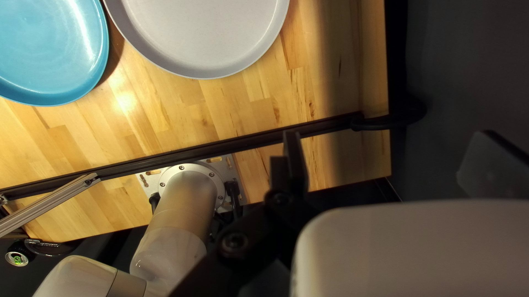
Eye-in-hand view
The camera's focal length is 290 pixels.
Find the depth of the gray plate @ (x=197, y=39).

Maybe 43.4 centimeters.

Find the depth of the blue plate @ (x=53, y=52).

The camera is 44.0 centimeters from the blue plate @ (x=53, y=52).

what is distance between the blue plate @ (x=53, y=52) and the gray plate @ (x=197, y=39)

Roughly 22.0 centimeters.

